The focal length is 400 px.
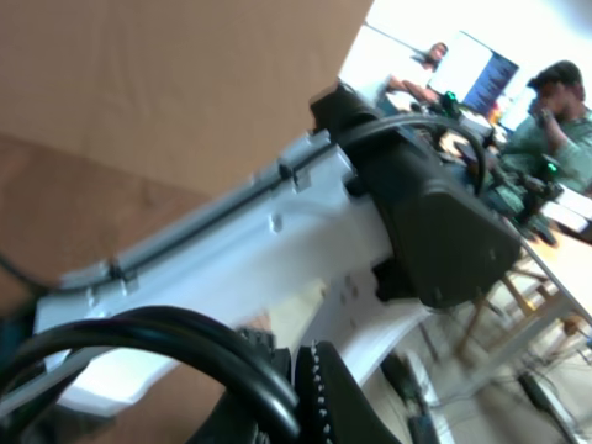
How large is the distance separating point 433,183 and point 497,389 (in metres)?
2.560

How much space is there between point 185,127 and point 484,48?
2955mm

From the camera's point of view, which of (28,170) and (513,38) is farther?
(513,38)

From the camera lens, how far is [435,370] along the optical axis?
7.054ft

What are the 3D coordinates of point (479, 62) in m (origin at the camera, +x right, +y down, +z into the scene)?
(1.390, -1.213, 3.031)

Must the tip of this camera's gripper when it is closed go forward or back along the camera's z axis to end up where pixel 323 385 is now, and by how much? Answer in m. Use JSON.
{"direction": "back", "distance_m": 0.024}

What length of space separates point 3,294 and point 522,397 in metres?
2.623

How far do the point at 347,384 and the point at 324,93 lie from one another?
0.745 metres

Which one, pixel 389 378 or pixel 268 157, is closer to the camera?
pixel 268 157

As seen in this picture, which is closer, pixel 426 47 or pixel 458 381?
pixel 458 381

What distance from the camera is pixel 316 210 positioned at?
168 mm

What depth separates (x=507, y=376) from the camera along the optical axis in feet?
7.853

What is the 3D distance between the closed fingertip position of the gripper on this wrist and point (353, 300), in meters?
0.167

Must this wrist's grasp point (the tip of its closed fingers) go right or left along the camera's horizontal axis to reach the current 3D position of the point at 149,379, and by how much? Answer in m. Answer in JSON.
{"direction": "left", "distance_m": 0.071}

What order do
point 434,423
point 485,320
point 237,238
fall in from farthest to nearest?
1. point 485,320
2. point 434,423
3. point 237,238

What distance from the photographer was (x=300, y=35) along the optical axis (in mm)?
696

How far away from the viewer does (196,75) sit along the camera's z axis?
723 mm

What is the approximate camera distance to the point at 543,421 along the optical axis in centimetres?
221.0

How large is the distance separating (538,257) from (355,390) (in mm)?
1707

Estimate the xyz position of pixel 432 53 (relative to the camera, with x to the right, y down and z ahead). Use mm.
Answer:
(1105, -1367, 3244)

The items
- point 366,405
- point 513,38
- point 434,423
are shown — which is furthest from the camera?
point 513,38

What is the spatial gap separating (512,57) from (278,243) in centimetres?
375.8

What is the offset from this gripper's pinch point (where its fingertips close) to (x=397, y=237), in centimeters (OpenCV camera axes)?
(4.0, -2.8, 5.6)

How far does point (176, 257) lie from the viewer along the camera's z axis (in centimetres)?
19.3

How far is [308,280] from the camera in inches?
7.14

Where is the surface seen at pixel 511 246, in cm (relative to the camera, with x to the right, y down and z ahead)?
(8.7, 1.0, 16.1)

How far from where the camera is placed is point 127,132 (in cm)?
77.6
